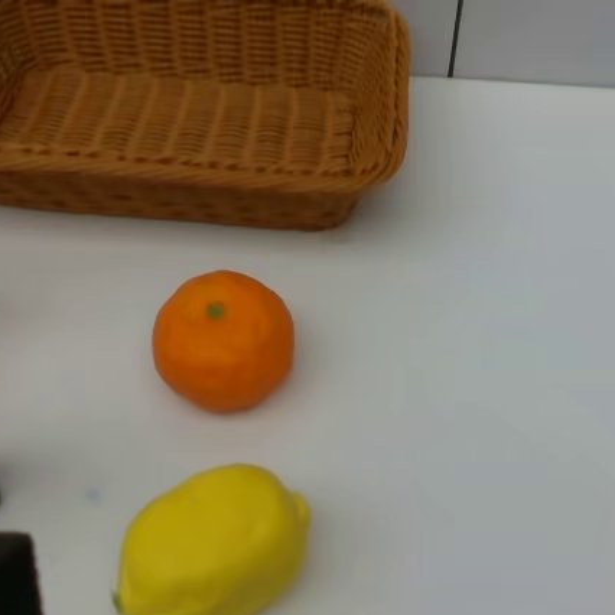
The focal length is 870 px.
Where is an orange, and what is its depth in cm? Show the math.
Location: (225, 328)
Opposite edges: (160, 309), (287, 372)
Span in the image = √((287 − 160)² + (372 − 309)²) = 142 px
True span ≈ 7.2 cm
Depth = focal length × true span / span in the image = 870 × 7.2 / 142 = 44.1 cm
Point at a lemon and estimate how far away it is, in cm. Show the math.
Location: (212, 549)
Opposite edges: (126, 536), (302, 564)
Span in the image = √((302 − 126)² + (564 − 536)²) = 178 px
True span ≈ 7.7 cm
Depth = focal length × true span / span in the image = 870 × 7.7 / 178 = 37.6 cm
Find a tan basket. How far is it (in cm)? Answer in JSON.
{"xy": [225, 111], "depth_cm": 60.9}
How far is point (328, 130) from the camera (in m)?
0.601
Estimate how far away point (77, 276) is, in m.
0.525
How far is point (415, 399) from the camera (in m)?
0.474
